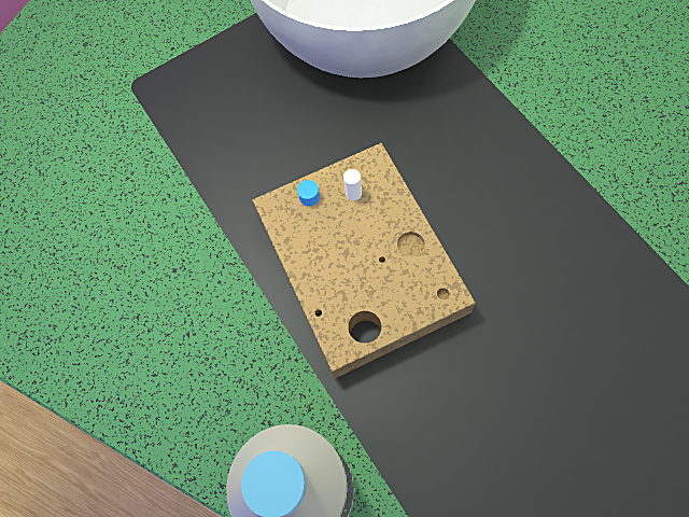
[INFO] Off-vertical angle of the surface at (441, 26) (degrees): 6
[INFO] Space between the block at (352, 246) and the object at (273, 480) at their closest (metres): 0.045
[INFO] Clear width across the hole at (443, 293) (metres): 0.009
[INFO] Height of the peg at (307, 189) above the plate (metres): 0.012
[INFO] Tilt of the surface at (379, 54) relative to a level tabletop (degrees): 81
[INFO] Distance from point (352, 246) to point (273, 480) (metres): 0.200
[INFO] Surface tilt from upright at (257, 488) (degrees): 90
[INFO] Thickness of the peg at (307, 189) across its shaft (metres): 0.016
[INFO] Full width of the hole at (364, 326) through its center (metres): 0.023
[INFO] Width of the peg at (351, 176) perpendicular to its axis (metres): 0.012
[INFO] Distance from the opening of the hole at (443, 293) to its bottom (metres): 0.006
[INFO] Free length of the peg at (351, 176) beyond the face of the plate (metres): 0.026
